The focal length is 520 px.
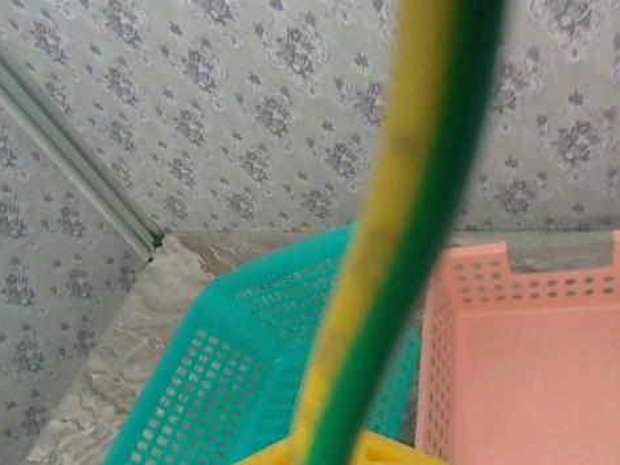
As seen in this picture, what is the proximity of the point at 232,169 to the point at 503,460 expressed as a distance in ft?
1.439

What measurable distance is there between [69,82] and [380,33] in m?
0.386

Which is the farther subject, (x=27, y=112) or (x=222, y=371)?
(x=27, y=112)

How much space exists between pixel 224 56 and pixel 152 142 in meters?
0.188

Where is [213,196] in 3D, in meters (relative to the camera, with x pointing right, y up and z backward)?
(-0.129, 0.048, -0.701)

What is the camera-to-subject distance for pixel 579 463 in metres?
0.363

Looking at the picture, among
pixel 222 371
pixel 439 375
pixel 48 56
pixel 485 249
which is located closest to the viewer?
pixel 439 375

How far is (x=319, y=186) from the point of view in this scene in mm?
616

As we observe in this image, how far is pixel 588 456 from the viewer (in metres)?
0.364

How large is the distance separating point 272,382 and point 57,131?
1.421 feet

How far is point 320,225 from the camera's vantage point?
67.0 centimetres

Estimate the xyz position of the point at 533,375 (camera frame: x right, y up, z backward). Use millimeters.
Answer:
(188, -121, -421)

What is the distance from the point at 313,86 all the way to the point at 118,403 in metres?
0.409

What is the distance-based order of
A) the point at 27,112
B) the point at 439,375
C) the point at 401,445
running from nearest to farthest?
the point at 401,445, the point at 439,375, the point at 27,112

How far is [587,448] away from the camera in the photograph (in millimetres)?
368

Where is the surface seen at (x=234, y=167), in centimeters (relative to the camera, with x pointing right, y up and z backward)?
(-9.2, 7.9, -64.1)

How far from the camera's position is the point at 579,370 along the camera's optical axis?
409 mm

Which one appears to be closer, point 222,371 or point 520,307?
point 520,307

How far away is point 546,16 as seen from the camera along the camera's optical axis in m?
0.387

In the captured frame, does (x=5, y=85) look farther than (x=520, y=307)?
Yes

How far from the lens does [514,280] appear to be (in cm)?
44.1

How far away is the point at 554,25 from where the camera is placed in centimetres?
39.0

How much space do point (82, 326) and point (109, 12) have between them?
1.380 feet
